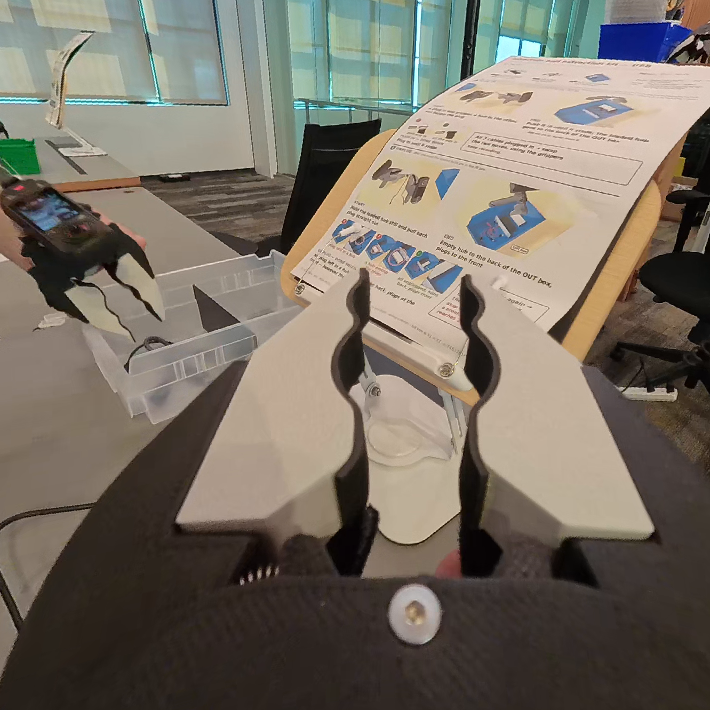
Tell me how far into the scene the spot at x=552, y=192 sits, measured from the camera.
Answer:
335 millimetres
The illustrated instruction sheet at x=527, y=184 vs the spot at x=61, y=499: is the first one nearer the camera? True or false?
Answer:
True
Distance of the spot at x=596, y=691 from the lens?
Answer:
44 millimetres
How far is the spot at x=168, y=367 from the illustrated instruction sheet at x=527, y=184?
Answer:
424 millimetres
